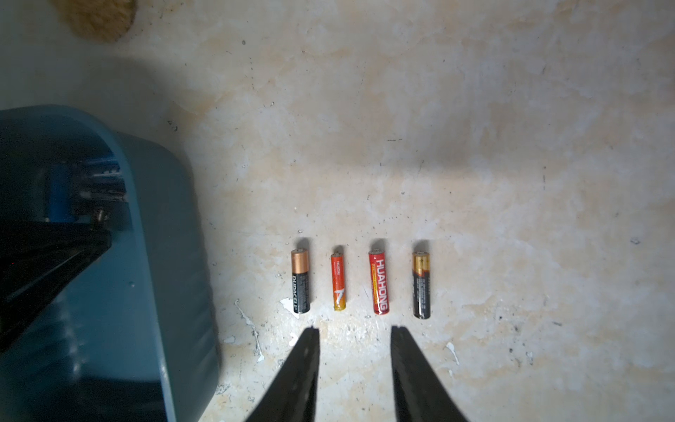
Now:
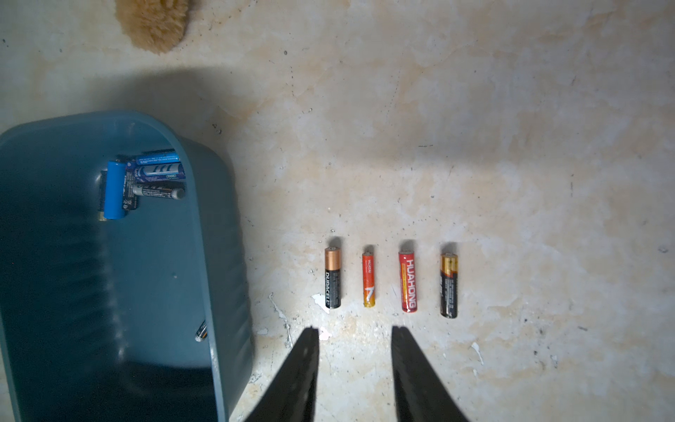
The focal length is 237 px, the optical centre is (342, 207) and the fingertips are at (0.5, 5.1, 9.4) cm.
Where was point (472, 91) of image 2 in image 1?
[441, 82]
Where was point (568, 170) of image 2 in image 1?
[540, 162]
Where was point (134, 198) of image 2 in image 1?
[82, 203]
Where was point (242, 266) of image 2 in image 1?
[205, 271]
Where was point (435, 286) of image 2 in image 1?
[408, 285]
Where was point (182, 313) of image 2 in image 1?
[140, 324]
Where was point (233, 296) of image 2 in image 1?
[193, 303]
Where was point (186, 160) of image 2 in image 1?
[123, 157]
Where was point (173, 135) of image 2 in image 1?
[107, 131]
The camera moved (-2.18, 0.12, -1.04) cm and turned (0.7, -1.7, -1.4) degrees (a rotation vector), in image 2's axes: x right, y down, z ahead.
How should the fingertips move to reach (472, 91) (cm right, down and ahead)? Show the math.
Same point in image 1: (441, 82)
Lens distortion: small
Without the rotation = (441, 82) rotated by (-0.7, 1.7, 1.4) degrees = (452, 87)
Parallax in x = 452 - 472 = -20 px
Pixels from centre = 452 - 342 = 110 px
Depth = (focal length * move right - pixels from centre * move ahead) / parallax = (237 * (-2.18) - 110 * (-1.04)) / (-20) = (-516.66 - (-114.4)) / (-20) = -402.26 / (-20) = 20.1 cm
Right of the camera: about 11.0 cm
Down from the camera: about -9.2 cm
Offset = (right, down, depth) - fingertips = (11.0, -9.2, 20.1) - (0.5, 5.1, 9.4) = (10.5, -14.3, 10.7) cm
Is that point where the fingertips would close? no
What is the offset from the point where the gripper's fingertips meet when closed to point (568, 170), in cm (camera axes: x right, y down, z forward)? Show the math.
Same point in image 1: (540, 162)
Lens distortion: small
Without the rotation = (540, 162) rotated by (-0.7, 1.7, 1.4) degrees = (553, 169)
Parallax in x = 553 - 568 = -15 px
Pixels from centre = 553 - 342 = 211 px
Depth = (focal length * move right - pixels from centre * move ahead) / parallax = (237 * (-2.18) - 211 * (-1.04)) / (-15) = (-516.66 - (-219.44)) / (-15) = -297.22 / (-15) = 19.8 cm
Right of the camera: about 18.9 cm
Down from the camera: about -2.9 cm
Offset = (right, down, depth) - fingertips = (18.9, -2.9, 19.8) - (0.5, 5.1, 9.4) = (18.4, -8.0, 10.4) cm
Is that point where the fingertips would close? no
